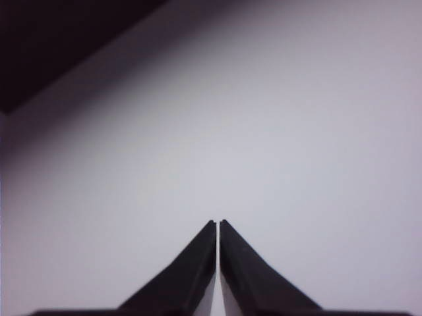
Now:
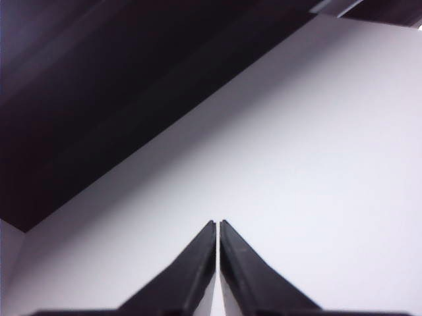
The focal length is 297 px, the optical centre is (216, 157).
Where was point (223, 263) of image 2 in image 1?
on the gripper
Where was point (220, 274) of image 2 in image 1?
moved
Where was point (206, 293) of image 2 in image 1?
on the gripper
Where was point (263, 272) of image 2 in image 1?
on the gripper
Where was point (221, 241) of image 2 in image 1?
on the gripper
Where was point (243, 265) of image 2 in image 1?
on the gripper
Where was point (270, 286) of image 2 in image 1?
on the gripper
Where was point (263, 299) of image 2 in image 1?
on the gripper
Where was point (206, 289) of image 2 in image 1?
on the gripper
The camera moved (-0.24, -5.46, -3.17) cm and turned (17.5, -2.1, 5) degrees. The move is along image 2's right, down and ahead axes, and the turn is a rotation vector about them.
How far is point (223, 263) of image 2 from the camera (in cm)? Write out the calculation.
In image 1: it moves with the camera, so can't triangulate
Depth ≈ 9.5 cm
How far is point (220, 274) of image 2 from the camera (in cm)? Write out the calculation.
In image 1: it moved, so can't triangulate
Depth ≈ 10.4 cm
